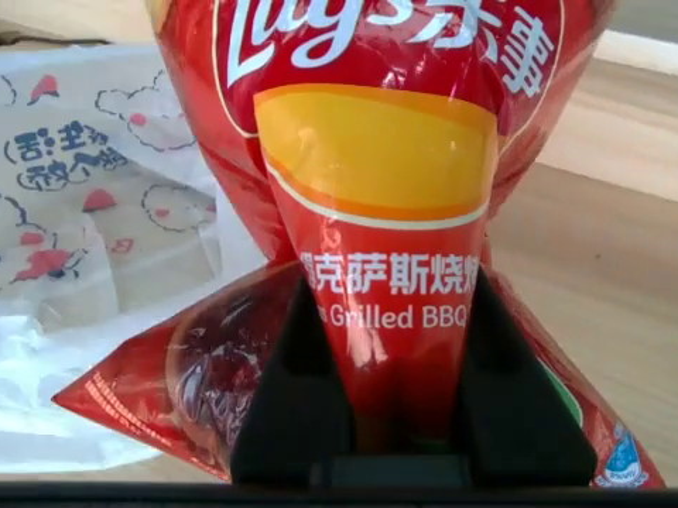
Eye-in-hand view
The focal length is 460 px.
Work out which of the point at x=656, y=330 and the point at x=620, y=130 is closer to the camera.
The point at x=656, y=330.
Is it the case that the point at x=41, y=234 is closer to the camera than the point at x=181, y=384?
No.
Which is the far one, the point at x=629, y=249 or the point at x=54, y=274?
The point at x=629, y=249.
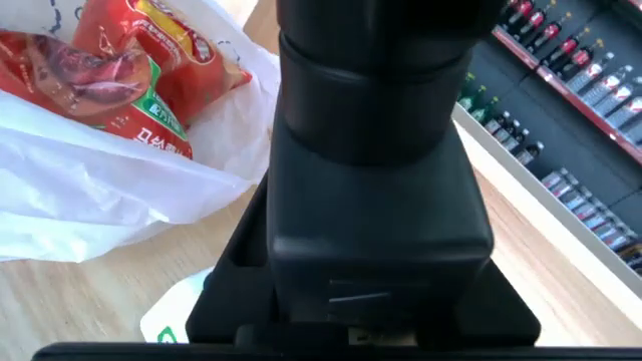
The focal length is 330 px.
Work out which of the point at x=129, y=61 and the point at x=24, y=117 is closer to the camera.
The point at x=24, y=117.
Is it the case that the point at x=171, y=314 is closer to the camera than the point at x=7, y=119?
No.
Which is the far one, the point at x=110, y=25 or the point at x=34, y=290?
The point at x=110, y=25.
